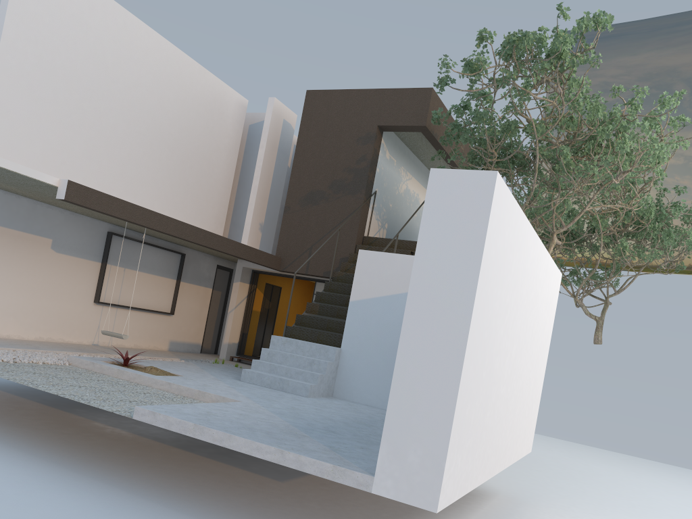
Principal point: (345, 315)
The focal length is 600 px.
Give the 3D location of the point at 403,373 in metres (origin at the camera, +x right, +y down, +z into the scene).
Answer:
(0.40, 0.41, 4.22)

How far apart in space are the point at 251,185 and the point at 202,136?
1.94m

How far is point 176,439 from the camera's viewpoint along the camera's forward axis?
24.9 feet

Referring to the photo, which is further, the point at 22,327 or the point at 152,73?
the point at 152,73

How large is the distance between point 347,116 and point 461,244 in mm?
8418

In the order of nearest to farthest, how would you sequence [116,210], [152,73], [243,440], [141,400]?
[243,440]
[141,400]
[116,210]
[152,73]

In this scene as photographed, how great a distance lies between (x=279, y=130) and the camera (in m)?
13.3

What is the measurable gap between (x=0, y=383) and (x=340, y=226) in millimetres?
6376

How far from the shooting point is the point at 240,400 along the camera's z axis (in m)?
6.77

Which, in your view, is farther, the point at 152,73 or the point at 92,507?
the point at 152,73

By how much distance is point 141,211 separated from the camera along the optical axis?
8654 mm

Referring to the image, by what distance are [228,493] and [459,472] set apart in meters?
2.44

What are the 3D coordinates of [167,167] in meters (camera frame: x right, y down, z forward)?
(-3.48, -2.89, 11.60)

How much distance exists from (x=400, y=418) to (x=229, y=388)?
3.97 metres

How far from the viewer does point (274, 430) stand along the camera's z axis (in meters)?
5.29

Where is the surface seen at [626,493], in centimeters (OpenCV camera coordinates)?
(452, 287, 963)

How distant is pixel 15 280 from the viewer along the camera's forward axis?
9182mm

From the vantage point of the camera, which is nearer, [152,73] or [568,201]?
[568,201]

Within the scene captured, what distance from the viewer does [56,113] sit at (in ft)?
30.7

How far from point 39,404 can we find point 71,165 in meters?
3.99

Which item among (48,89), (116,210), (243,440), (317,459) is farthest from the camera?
(48,89)

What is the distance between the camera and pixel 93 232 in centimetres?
1032

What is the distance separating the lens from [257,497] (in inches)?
228
